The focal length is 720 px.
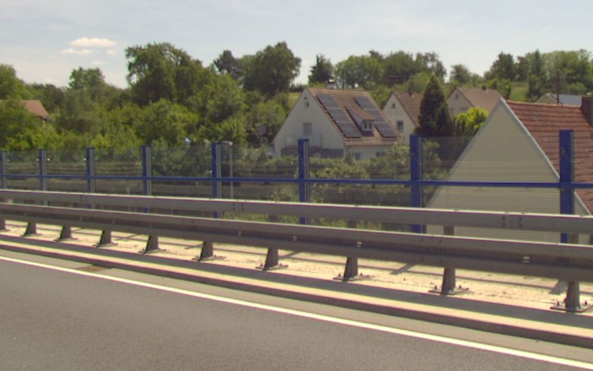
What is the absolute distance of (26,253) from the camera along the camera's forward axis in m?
12.0

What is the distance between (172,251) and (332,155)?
5388 cm

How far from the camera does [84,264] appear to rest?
10.6 metres

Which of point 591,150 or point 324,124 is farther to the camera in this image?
point 324,124

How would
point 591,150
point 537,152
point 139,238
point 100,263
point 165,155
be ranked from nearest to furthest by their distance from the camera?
point 100,263 < point 139,238 < point 537,152 < point 591,150 < point 165,155

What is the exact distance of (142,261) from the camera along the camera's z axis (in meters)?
10.1

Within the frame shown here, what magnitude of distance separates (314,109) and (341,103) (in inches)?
155

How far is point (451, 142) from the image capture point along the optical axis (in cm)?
6551

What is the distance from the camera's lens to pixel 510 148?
1307 inches

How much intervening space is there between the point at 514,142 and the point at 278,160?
27.0 meters

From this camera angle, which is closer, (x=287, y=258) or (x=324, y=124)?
(x=287, y=258)

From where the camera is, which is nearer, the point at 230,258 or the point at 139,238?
the point at 230,258

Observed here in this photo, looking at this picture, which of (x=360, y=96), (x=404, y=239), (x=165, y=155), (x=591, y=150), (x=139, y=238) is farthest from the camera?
(x=360, y=96)

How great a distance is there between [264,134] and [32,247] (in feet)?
194

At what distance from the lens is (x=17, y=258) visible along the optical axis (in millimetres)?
11436

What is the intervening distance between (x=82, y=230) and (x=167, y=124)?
42.5 metres

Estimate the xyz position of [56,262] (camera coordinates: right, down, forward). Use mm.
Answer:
(-3496, 1086, 10812)

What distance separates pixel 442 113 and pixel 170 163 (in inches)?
1030

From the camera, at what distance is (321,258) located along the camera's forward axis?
9350 mm

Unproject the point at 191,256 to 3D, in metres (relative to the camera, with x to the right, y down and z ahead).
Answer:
(-1.47, 0.96, 10.25)

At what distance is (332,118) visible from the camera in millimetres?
64132

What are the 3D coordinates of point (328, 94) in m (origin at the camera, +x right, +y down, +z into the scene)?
(3.11, -8.45, 68.08)

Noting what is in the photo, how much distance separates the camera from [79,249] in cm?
1147
